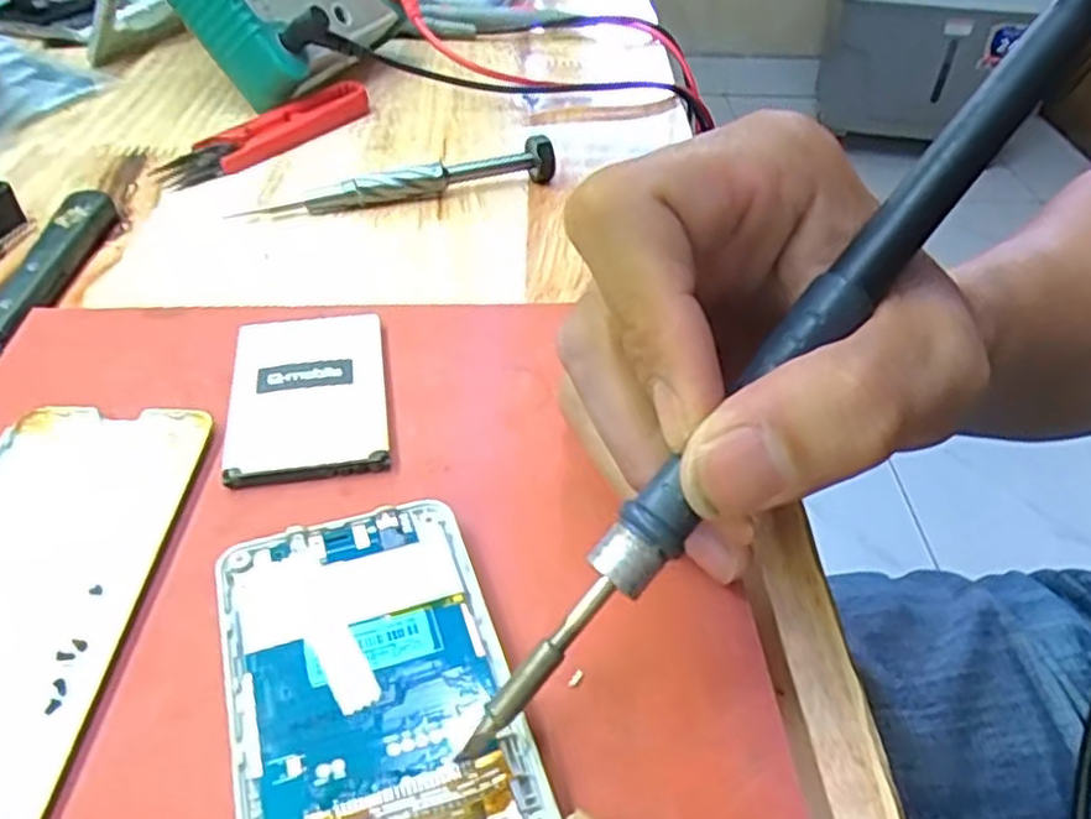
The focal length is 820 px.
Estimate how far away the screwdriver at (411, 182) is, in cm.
31.4
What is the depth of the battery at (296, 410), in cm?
22.1
